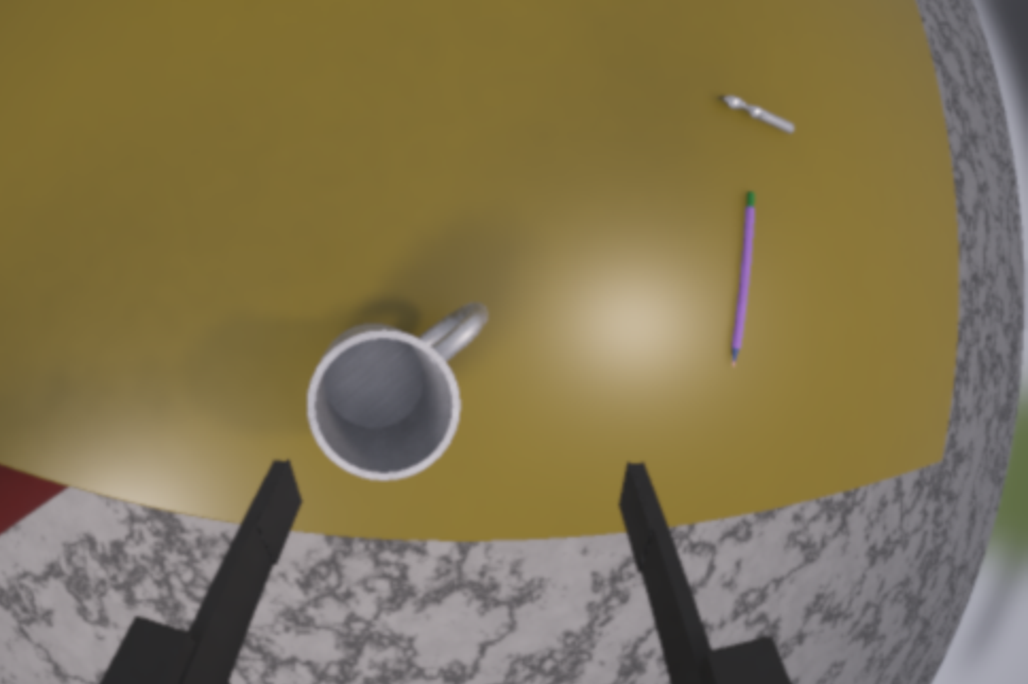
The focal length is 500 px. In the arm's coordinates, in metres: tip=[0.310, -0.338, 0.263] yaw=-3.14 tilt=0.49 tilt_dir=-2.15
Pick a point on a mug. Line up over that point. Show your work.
Mug: at (389, 396)
Going straight down, the gripper lands at: (395, 390)
Gap right in the image ~ -0.003 m
Gap up in the image ~ -0.004 m
Image right, in the arm's axes = (cos(yaw), sin(yaw)) = (cos(-3.14), sin(-3.14)) = (-1.000, -0.002)
Image up, in the arm's axes = (-sin(yaw), cos(yaw)) = (0.002, -1.000)
Move = gap right * image right + gap up * image up = -0.003 * (-1.000, -0.002) + (-0.004) * (0.002, -1.000) = (0.003, 0.004) m
Target = tip + move = (0.310, -0.338) + (0.003, 0.004) = (0.313, -0.334) m
Length of the move = sqrt(0.003**2 + 0.004**2) = 0.005 m
Lined up before moving (within 0.02 m)? 0.005 < 0.02, so yes
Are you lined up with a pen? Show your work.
Pen: at (744, 275)
Going straight down, the gripper lands at: (395, 390)
Gap right in the image ~ 0.272 m
Gap up in the image ~ 0.071 m
Image right, in the arm's axes = (cos(yaw), sin(yaw)) = (cos(-3.14), sin(-3.14)) = (-1.000, -0.002)
Image up, in the arm's axes = (-sin(yaw), cos(yaw)) = (0.002, -1.000)
Move = gap right * image right + gap up * image up = 0.272 * (-1.000, -0.002) + 0.071 * (0.002, -1.000) = (-0.272, -0.072) m
Target = tip + move = (0.310, -0.338) + (-0.272, -0.072) = (0.038, -0.410) m
Length of the move = sqrt((-0.272)**2 + (-0.072)**2) = 0.281 m
Lined up (within 0.02 m)? 0.281 >= 0.02, so no
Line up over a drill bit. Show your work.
Drill bit: at (759, 113)
Going straight down, the gripper lands at: (395, 390)
Gap right in the image ~ 0.309 m
Gap up in the image ~ 0.215 m
Image right, in the arm's axes = (cos(yaw), sin(yaw)) = (cos(-3.14), sin(-3.14)) = (-1.000, -0.002)
Image up, in the arm's axes = (-sin(yaw), cos(yaw)) = (0.002, -1.000)
Move = gap right * image right + gap up * image up = 0.309 * (-1.000, -0.002) + 0.215 * (0.002, -1.000) = (-0.309, -0.216) m
Target = tip + move = (0.310, -0.338) + (-0.309, -0.216) = (0.001, -0.554) m
Length of the move = sqrt((-0.309)**2 + (-0.216)**2) = 0.377 m
Lined up before moving (within 0.02 m)? 0.377 >= 0.02, so no
